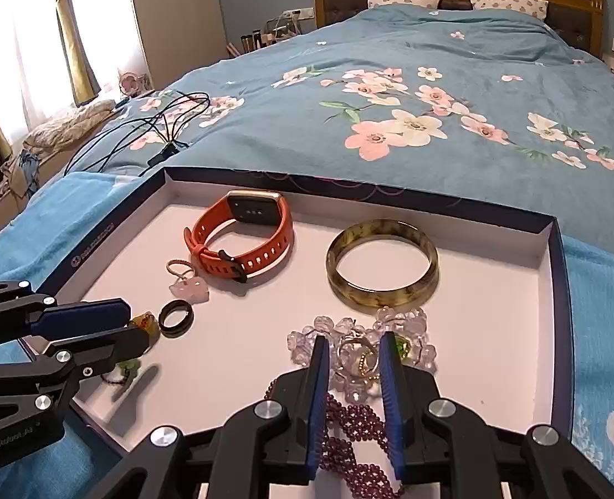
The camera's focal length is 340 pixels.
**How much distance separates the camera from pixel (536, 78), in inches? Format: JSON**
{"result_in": 29}

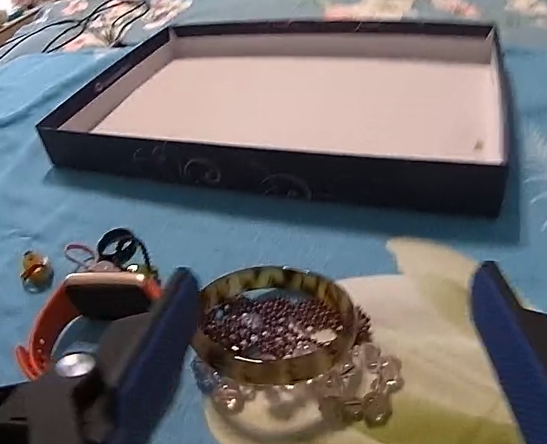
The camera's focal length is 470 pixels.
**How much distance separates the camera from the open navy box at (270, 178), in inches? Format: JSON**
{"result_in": 9}

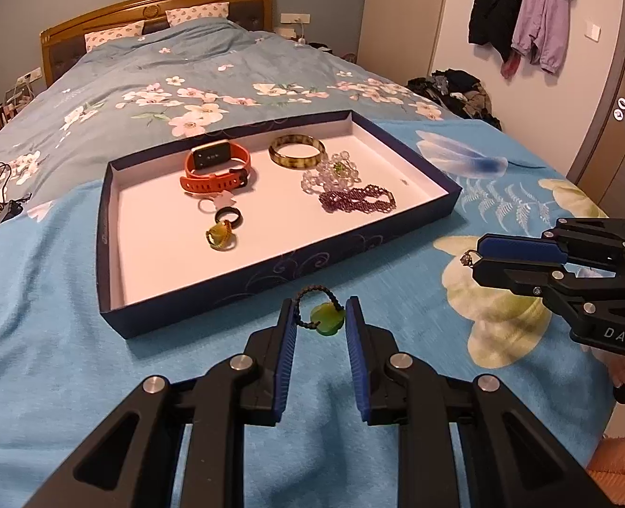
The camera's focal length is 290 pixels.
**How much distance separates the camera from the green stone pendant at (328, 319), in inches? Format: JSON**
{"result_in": 5}

